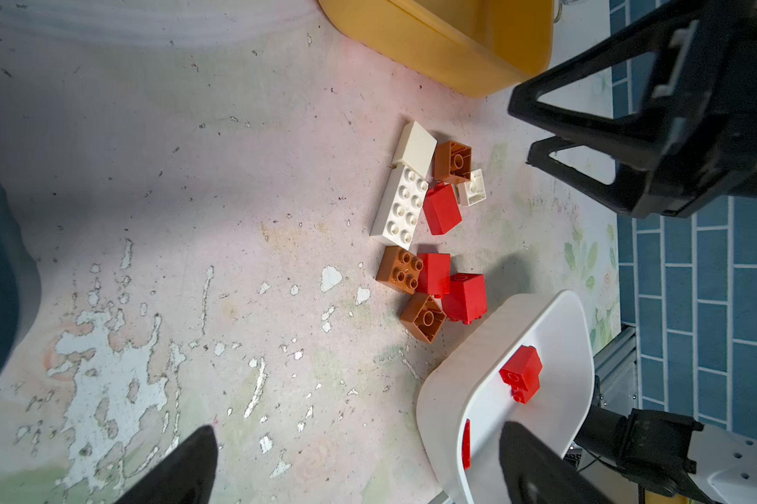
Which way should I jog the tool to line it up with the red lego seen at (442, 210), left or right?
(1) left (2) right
(2)
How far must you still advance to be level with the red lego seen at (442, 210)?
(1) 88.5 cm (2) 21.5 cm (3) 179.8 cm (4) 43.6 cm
(2)
